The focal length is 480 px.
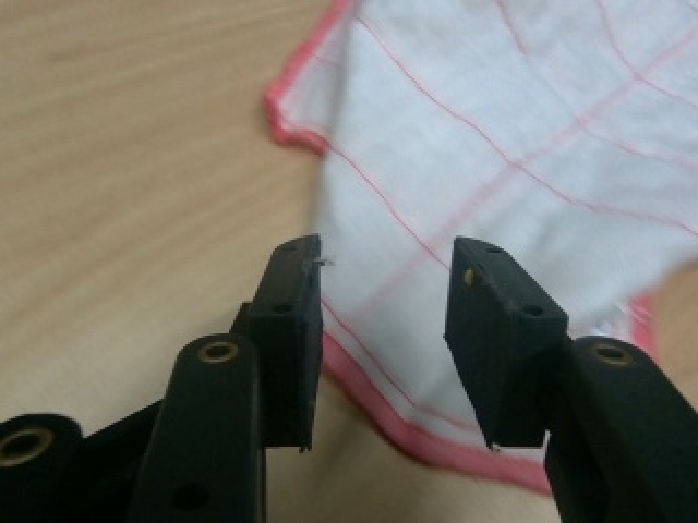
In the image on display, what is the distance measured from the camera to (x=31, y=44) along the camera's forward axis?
0.197 m

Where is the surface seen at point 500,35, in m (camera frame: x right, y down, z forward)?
(0.065, -0.096, 0.201)

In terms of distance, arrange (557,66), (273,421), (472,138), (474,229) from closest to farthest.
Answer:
(273,421)
(474,229)
(472,138)
(557,66)

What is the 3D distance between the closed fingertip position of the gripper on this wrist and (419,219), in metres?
0.051

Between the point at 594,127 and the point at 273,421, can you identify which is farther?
the point at 594,127

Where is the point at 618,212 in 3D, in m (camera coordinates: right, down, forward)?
(0.091, -0.017, 0.160)

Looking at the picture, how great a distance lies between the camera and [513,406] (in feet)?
0.248

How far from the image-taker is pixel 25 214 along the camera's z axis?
152 millimetres

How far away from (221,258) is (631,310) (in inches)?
4.97

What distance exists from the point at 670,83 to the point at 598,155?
6.0 cm

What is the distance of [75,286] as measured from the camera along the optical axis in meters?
0.139

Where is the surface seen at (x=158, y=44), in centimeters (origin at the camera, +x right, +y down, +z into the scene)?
(-8.1, -9.3, 20.0)

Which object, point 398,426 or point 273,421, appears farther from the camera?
point 398,426

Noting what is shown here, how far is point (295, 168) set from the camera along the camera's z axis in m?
0.167

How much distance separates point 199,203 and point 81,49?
0.102m

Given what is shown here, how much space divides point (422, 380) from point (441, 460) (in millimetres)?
21

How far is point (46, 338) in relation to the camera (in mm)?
130

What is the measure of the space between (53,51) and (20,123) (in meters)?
0.043

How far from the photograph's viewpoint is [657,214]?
161mm

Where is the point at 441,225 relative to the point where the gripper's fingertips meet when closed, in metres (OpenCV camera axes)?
(0.022, -0.019, 0.043)

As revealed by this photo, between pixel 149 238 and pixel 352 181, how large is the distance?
7.0 cm

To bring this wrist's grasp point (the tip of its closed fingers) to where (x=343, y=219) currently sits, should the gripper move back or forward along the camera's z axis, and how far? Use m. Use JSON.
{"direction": "forward", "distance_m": 0.043}

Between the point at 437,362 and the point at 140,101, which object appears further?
the point at 140,101

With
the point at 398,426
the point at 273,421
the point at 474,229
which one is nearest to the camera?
the point at 273,421

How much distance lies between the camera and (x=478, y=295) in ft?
0.282

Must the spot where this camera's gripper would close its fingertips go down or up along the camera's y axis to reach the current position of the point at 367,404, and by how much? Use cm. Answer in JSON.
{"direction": "down", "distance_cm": 3.0}

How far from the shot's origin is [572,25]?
0.207 meters
